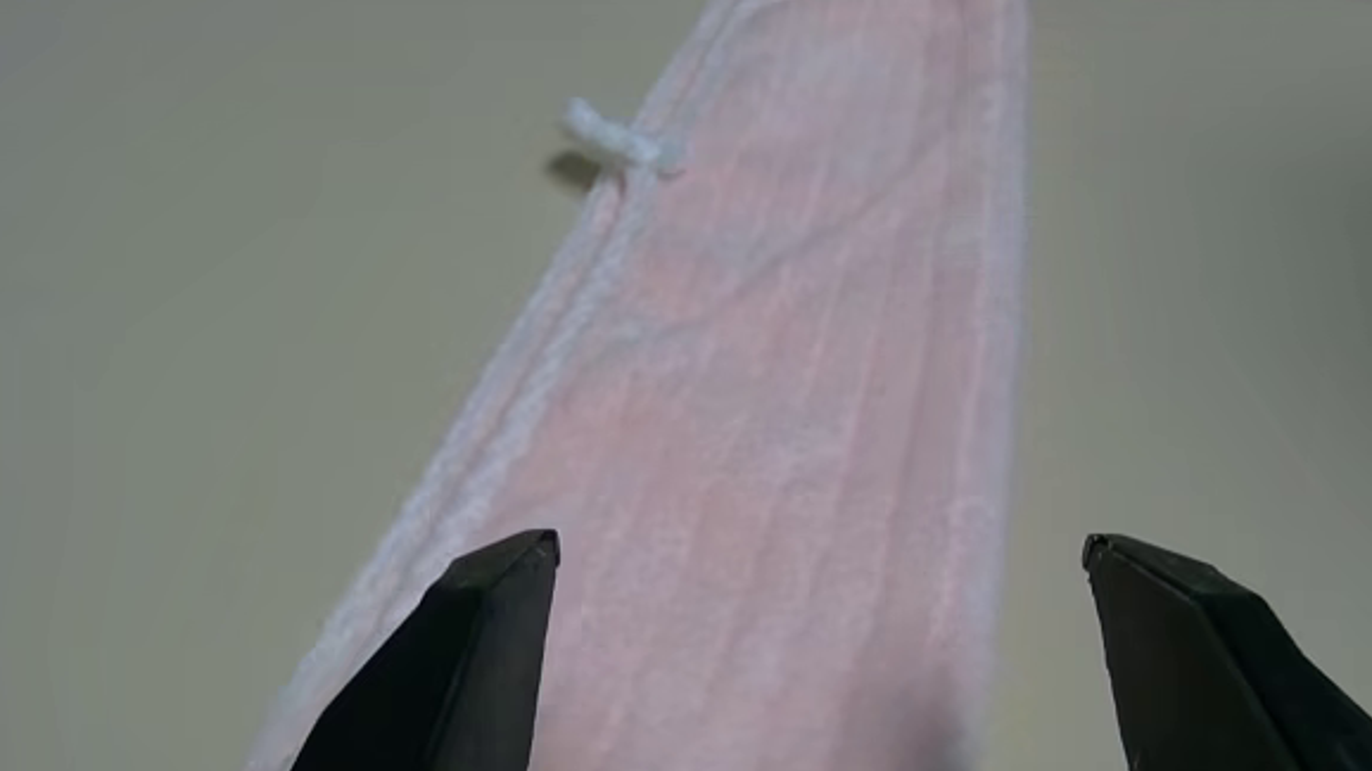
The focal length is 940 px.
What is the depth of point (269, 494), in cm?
21.8
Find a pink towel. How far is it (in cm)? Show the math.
Pixel: (746, 392)
Opposite edges: (515, 329), (990, 617)
Span in pixels = √((990 - 515)² + (617 - 329)²) = 555 px
Actual span ≈ 14.0 cm
Distance from the camera = focal length × actual span / span in pixels = 940 × 14.0 / 555 = 23.7 cm
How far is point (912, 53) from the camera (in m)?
0.354
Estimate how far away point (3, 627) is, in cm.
19.5
